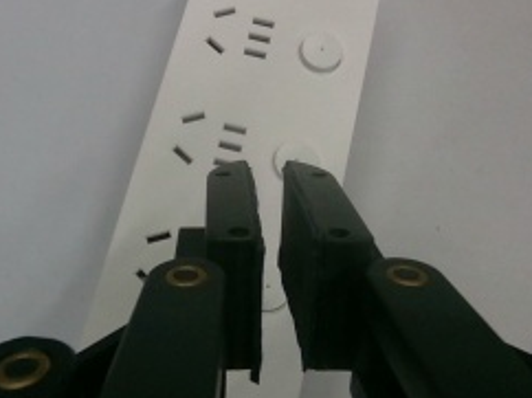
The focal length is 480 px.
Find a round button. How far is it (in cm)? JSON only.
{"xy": [322, 51], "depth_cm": 17.0}
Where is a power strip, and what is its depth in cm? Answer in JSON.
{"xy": [258, 102], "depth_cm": 16.6}
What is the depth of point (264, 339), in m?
0.147
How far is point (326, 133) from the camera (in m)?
0.164
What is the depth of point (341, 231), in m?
0.080
